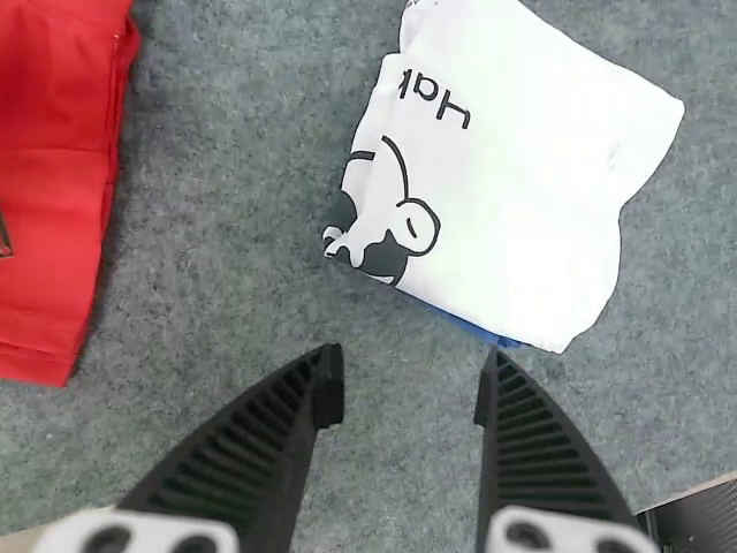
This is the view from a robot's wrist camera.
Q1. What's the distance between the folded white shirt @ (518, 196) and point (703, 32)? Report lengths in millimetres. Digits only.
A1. 196

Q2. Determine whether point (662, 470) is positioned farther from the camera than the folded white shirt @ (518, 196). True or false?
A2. true

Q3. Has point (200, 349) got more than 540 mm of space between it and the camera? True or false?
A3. false

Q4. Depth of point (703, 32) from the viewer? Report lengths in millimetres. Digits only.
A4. 331

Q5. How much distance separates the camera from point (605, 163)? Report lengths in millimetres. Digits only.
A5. 266

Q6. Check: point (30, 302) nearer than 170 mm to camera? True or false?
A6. false

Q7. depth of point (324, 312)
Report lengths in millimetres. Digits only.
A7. 283

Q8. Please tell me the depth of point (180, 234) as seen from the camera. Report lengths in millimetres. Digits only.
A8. 267

